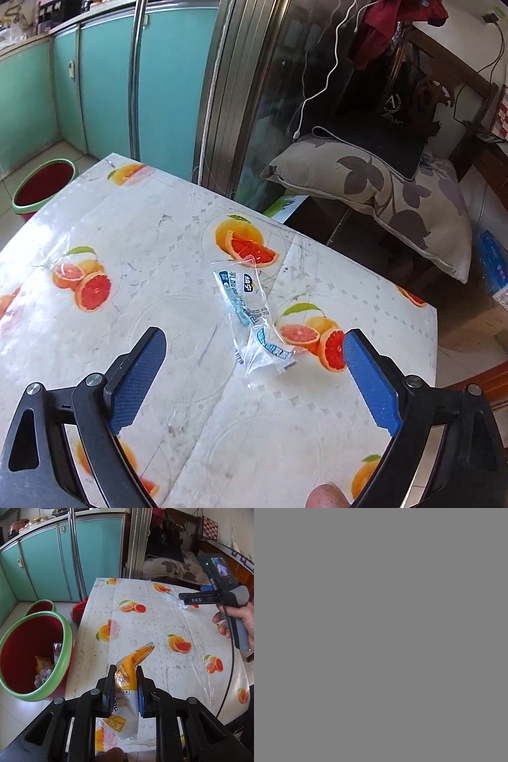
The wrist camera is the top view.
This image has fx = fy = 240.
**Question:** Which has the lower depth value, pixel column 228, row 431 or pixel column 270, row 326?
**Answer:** Pixel column 228, row 431

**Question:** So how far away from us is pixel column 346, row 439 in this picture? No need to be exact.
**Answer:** 157 mm

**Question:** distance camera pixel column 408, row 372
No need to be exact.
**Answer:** 207 mm

